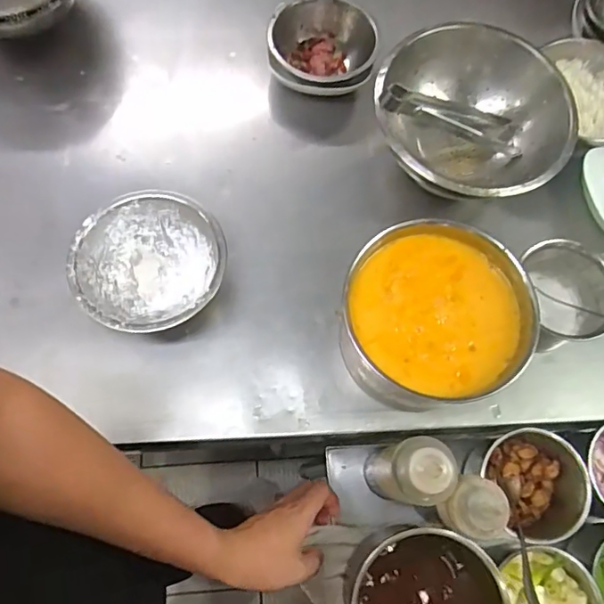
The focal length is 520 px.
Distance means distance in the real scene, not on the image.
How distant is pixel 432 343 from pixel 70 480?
35.5 centimetres

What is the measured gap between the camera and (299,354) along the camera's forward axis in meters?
0.62

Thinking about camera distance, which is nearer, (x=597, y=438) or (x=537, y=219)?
(x=597, y=438)

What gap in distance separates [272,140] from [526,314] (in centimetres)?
40.6

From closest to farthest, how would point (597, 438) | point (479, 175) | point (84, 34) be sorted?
point (597, 438), point (479, 175), point (84, 34)

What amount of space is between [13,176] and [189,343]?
0.34m

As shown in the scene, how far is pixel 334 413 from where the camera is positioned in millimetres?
611

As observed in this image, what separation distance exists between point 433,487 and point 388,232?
26.2 centimetres

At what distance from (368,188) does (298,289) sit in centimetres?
17.1

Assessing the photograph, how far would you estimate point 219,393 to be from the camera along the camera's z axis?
1.986 feet

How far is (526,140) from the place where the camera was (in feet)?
2.17

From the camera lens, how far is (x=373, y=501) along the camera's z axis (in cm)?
64.2

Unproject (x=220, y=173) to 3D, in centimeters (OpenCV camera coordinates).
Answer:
(-11.1, -17.5, 70.8)

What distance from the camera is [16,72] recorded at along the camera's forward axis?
0.76 metres

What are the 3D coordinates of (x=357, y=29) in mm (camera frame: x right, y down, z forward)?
(79, -386, 740)

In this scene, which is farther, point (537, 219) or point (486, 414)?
point (537, 219)

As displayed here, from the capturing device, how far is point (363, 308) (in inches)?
21.57

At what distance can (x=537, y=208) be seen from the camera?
2.384 feet

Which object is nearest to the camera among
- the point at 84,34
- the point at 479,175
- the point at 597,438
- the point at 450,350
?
the point at 450,350

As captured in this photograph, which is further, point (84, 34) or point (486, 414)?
point (84, 34)

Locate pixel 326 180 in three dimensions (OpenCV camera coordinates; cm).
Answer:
(3.3, -16.5, 70.7)

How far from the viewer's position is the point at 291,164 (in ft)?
2.35

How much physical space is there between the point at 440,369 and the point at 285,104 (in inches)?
17.19
